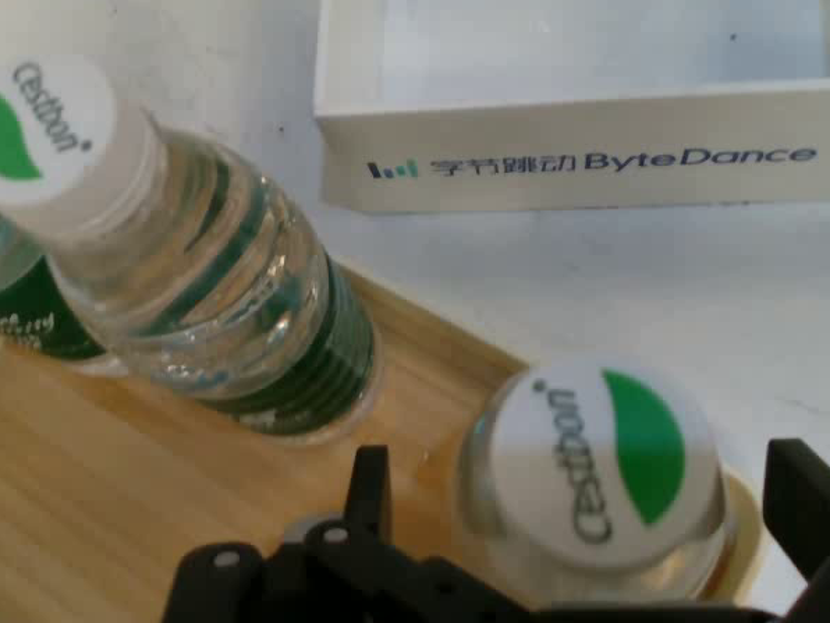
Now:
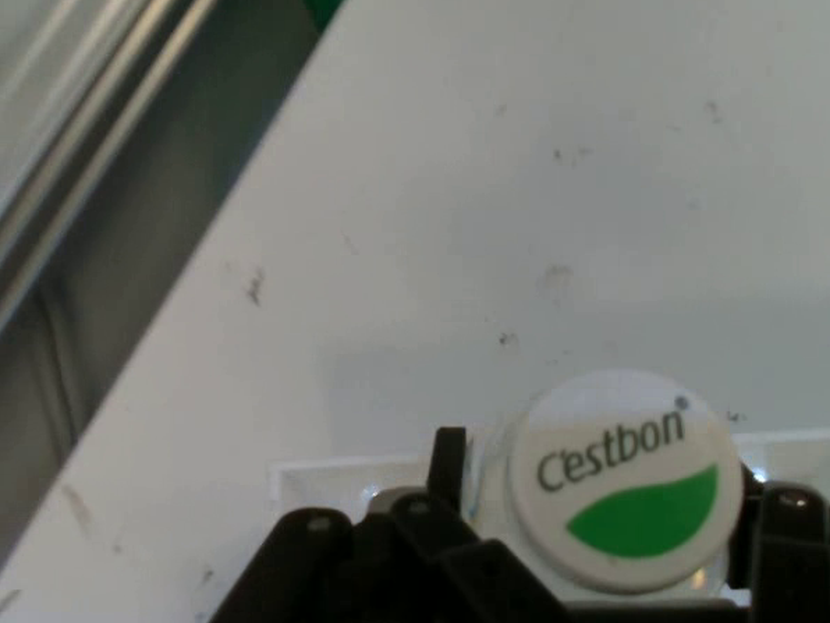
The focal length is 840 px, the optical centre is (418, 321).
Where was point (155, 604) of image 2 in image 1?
out of view
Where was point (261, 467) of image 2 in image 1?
out of view
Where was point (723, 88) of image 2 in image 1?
out of view
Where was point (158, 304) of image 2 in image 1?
out of view
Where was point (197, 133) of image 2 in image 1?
out of view
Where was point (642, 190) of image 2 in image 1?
out of view
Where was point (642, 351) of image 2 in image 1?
out of view
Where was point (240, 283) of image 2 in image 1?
out of view
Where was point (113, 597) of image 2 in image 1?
out of view
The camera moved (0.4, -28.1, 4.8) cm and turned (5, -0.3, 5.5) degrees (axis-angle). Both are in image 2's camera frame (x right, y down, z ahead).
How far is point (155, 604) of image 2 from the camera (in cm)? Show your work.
Match in image 1: out of view, so can't triangulate
Estimated depth ≈ 37.1 cm
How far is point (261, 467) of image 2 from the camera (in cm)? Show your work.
Match in image 1: out of view, so can't triangulate
Estimated depth ≈ 38.0 cm
